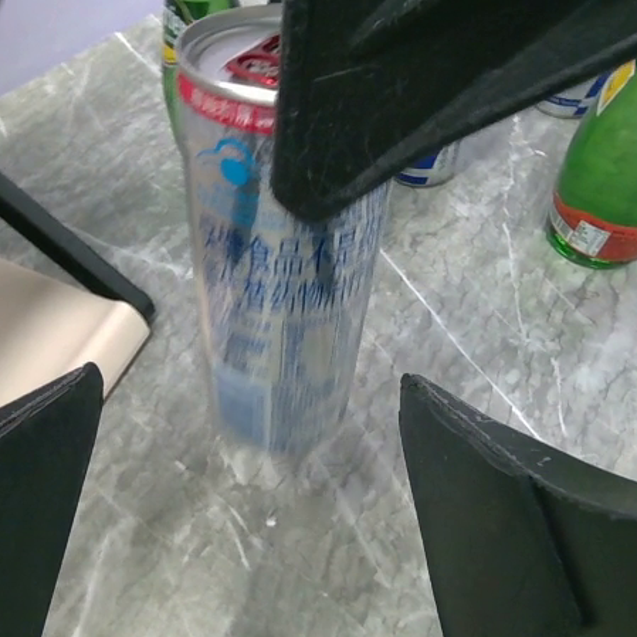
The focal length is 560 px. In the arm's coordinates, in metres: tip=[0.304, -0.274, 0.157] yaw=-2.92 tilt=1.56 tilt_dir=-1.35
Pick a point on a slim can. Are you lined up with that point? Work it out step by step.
Slim can: at (283, 283)
Spot straight below the gripper: (264, 456)
Error right in the image ≈ 0.011 m
Error up in the image ≈ 0.012 m
Image right, in the arm's axes = (cos(yaw), sin(yaw)) = (cos(-2.92), sin(-2.92)) = (-0.976, -0.220)
Image up, in the arm's axes = (-sin(yaw), cos(yaw)) = (0.220, -0.976)
Move = error right × image right + error up × image up = 0.011 × (-0.976, -0.220) + 0.012 × (0.220, -0.976) = (-0.008, -0.014) m
Goal = tip + move = (0.304, -0.274) + (-0.008, -0.014) = (0.296, -0.288) m
Length of the move = √((-0.008)² + (-0.014)²) = 0.016 m
Lined up (within 0.02 m)? 0.016 < 0.02, so yes
